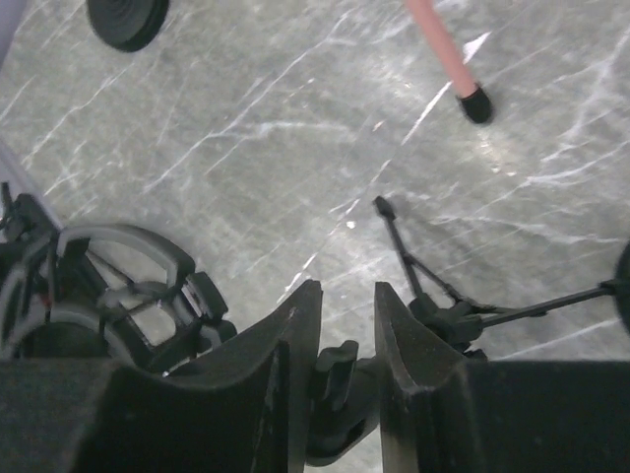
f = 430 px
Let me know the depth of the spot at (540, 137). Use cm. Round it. about 28 cm
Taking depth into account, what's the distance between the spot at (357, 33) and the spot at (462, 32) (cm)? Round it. about 9 cm
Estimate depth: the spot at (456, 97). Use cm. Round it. about 31 cm
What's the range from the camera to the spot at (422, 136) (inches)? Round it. about 13 in
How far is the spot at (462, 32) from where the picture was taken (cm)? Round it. about 30 cm
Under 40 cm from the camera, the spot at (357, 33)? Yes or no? yes
